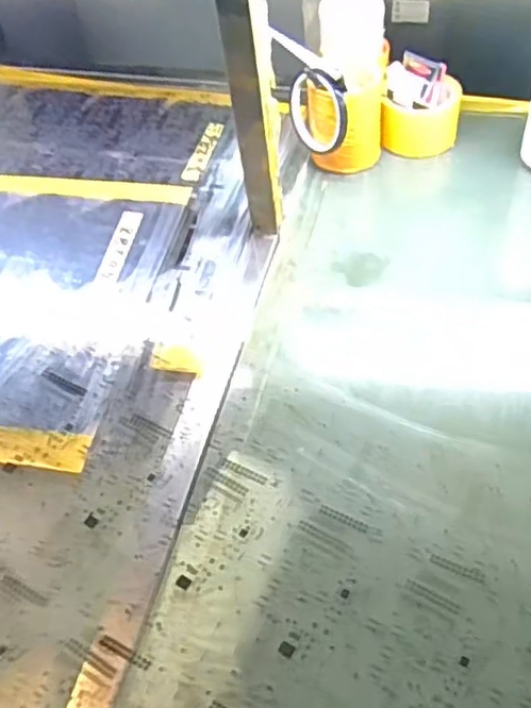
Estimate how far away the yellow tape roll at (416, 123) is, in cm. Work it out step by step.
Endpoints: (446, 74), (446, 152)
Actual span ≈ 9.4 cm
Span in the image = 152 − 74 = 78 px
Focal length ≈ 660 px
Depth = focal length × actual span ÷ span in the image = 660 × 9.4 ÷ 78 = 79.5 cm
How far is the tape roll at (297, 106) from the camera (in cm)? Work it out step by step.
Endpoints: (315, 68), (323, 155)
Actual span ≈ 9.7 cm
Span in the image = √((323 − 315)² + (155 − 68)²) = 87 px
Depth = focal length × actual span ÷ span in the image = 660 × 9.7 ÷ 87 = 73.6 cm
